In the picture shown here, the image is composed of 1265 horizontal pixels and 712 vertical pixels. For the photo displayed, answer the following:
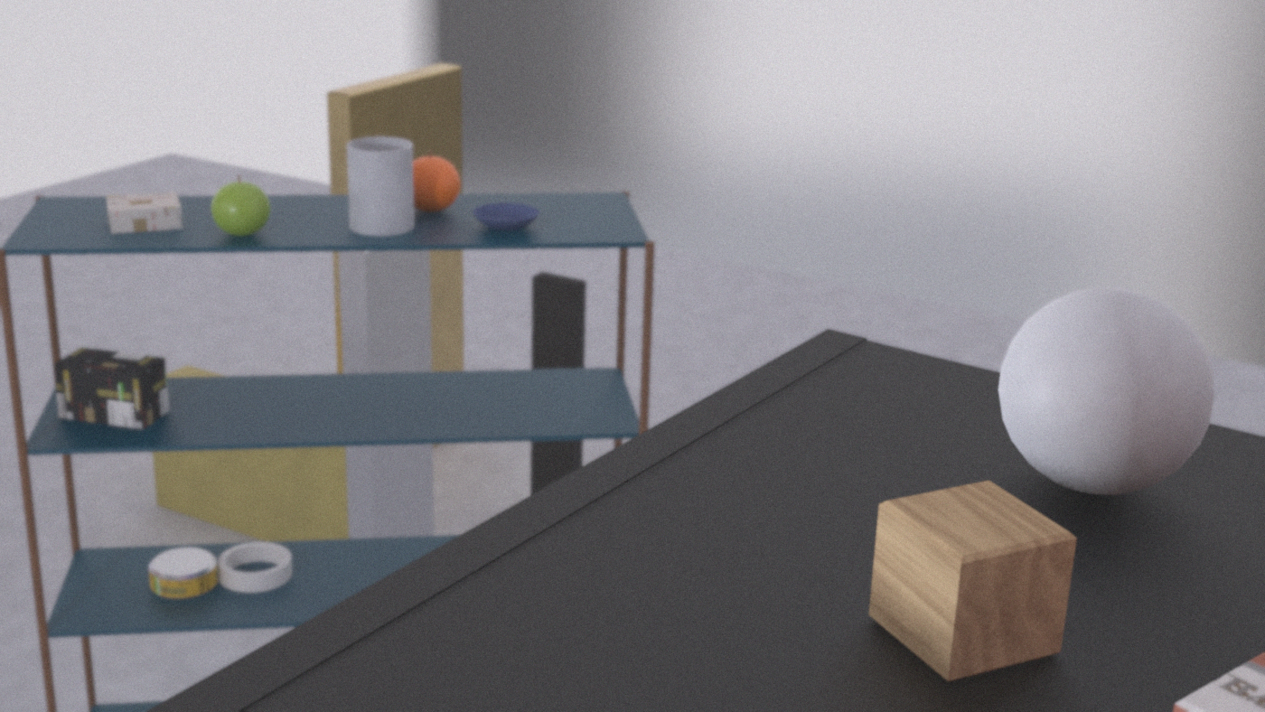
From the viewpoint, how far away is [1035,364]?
432 millimetres

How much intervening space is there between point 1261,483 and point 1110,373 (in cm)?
7.6

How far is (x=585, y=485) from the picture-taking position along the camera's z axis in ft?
1.462

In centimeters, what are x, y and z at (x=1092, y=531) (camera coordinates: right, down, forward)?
(12.2, 4.6, 43.0)

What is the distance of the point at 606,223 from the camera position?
200.4cm

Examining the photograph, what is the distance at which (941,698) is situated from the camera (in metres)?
0.352

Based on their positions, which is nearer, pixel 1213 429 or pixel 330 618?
pixel 330 618

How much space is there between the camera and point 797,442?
479 mm

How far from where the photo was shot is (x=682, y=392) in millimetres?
4149

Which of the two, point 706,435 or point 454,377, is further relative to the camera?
point 454,377

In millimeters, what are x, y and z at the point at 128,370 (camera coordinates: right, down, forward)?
(-611, 18, 1973)

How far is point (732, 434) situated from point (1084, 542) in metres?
0.109

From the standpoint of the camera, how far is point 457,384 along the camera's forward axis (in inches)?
84.90

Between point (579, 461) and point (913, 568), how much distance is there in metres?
3.054

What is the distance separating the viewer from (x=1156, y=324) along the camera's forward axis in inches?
16.77

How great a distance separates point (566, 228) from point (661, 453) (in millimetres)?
1527

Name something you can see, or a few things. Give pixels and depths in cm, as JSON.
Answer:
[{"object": "ball", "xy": [1106, 390], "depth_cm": 41.9}]

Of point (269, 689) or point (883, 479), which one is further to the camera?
point (883, 479)
